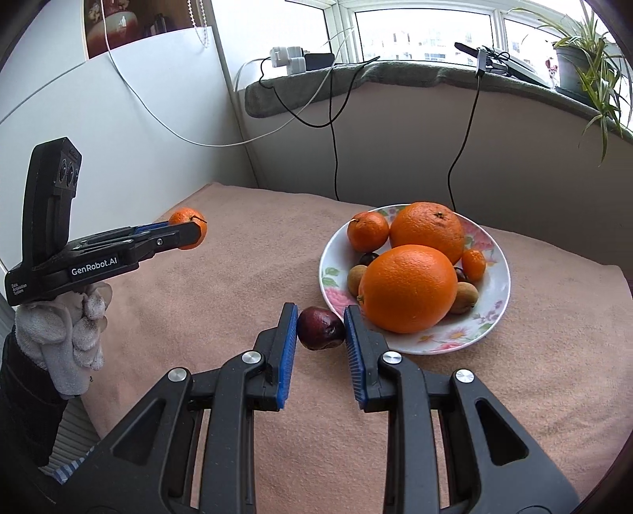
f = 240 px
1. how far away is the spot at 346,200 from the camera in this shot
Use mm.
516 mm
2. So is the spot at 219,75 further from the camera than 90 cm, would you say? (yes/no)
no
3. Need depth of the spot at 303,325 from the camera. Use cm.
11.1 cm
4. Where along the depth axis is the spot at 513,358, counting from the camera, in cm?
14.0 cm
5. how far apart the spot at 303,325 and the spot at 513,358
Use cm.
18.2 cm
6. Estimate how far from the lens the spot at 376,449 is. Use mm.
120 mm
